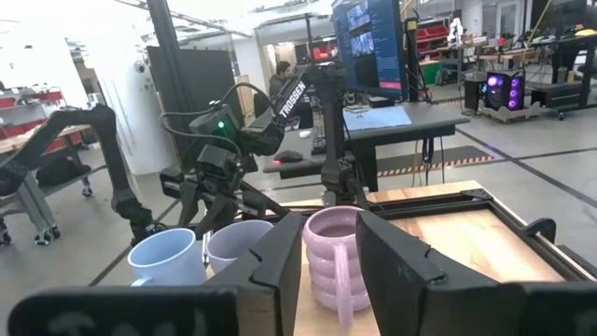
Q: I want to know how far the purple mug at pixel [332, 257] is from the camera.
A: 0.33 metres
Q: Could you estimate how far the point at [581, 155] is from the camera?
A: 2.81 metres
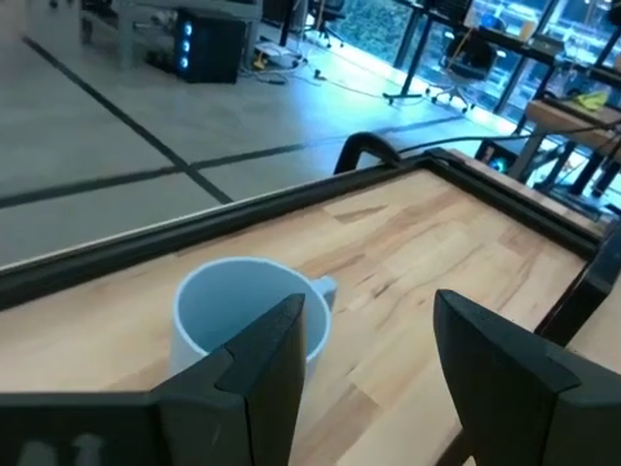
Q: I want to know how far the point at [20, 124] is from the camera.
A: 2.09 metres
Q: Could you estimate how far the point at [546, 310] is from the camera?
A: 0.47 metres
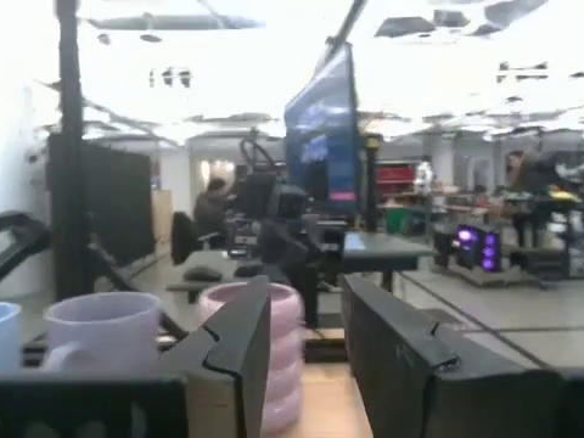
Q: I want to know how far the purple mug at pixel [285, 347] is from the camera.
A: 0.29 metres
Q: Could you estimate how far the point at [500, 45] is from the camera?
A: 4.58 metres
